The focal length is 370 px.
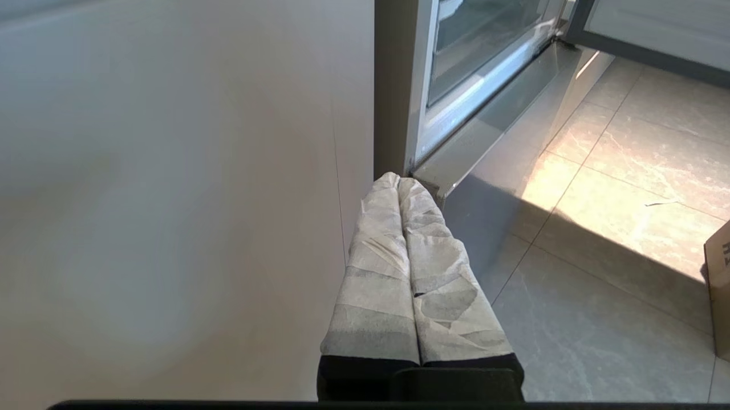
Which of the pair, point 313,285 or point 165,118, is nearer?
point 165,118

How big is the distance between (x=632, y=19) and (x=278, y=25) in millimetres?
704

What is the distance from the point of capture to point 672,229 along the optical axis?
137.2 centimetres

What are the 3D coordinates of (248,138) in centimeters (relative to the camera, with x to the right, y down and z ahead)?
(-8.1, -4.9, 25.5)

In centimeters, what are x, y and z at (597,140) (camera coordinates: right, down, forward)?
(108.0, -32.3, 171.3)

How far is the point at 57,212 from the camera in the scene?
18.8cm

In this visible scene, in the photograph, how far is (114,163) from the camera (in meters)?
0.20

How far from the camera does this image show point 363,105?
334mm

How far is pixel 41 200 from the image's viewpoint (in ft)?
0.59

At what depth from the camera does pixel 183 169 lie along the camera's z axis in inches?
9.06

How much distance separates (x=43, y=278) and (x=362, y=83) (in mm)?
255

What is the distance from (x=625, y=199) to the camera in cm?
149.1

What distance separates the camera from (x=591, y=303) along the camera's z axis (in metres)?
1.23

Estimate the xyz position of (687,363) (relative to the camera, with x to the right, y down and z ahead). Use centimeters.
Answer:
(96.3, 46.1, 110.1)

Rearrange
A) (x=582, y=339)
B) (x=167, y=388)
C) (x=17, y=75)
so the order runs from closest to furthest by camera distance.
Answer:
(x=17, y=75) < (x=167, y=388) < (x=582, y=339)

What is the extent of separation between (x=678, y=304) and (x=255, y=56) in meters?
1.52

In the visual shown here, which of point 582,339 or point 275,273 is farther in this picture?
point 582,339

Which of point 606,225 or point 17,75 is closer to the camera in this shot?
point 17,75

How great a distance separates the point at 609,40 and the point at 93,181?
2.730 ft

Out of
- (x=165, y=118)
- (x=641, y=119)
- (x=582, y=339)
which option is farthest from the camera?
(x=641, y=119)

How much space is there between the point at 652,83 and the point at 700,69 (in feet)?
5.55

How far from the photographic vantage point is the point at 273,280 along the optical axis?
363mm

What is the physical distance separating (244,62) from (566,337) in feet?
4.22
